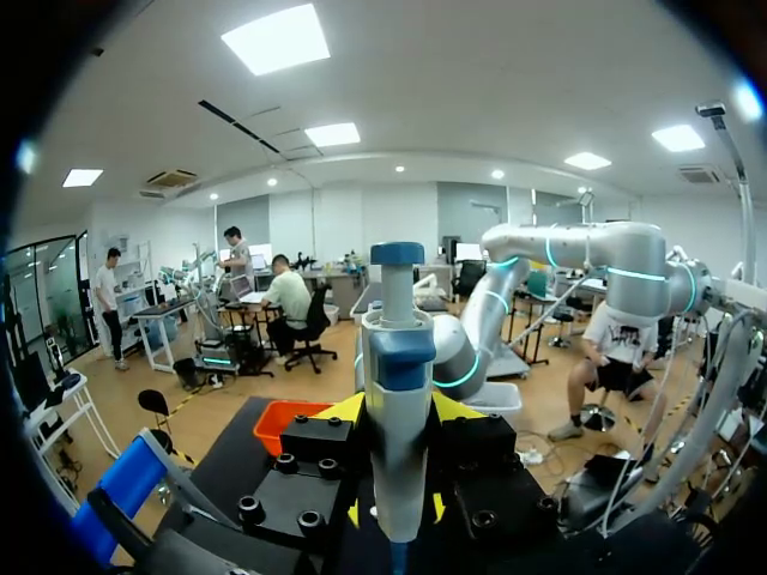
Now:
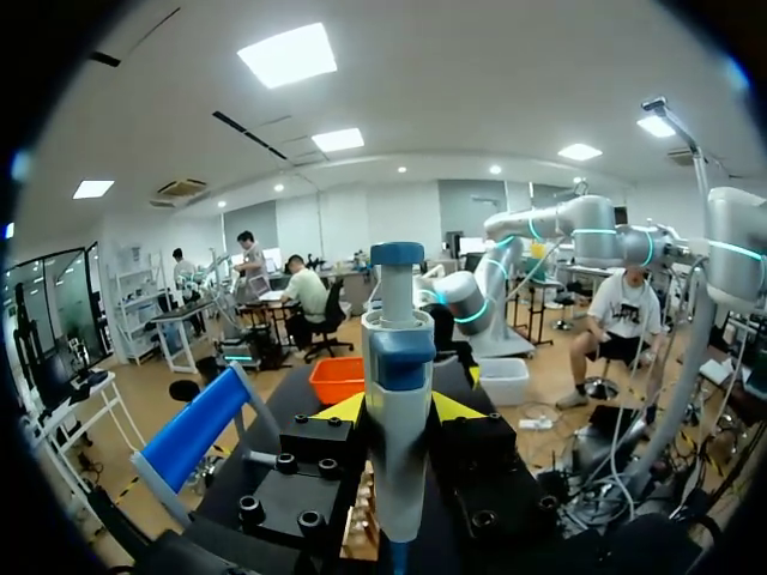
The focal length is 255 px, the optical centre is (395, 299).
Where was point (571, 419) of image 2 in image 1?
[564, 453]
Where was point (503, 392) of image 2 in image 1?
hidden
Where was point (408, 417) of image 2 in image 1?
on the gripper
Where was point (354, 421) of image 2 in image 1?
on the gripper
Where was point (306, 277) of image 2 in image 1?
[288, 280]
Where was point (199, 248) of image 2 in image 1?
[188, 241]
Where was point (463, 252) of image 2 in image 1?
[459, 258]
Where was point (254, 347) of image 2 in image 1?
[233, 351]
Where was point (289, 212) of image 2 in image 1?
[282, 208]
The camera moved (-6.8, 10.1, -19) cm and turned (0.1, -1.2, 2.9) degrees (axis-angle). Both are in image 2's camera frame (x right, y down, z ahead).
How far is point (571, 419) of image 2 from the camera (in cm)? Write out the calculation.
Same point in image 1: (564, 453)
Lens distortion: too large to triangulate
Estimated depth ≈ 133.2 cm
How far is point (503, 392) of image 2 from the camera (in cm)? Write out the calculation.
Same point in image 1: hidden, so can't triangulate
Estimated depth ≈ 161.0 cm
